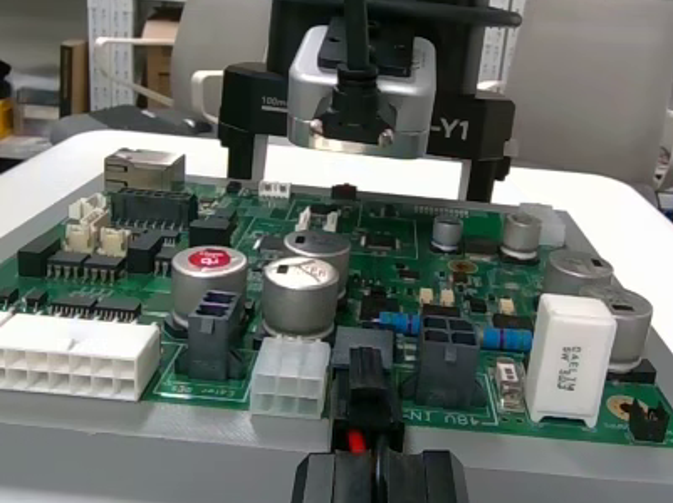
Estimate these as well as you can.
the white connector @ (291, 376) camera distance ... 13 centimeters
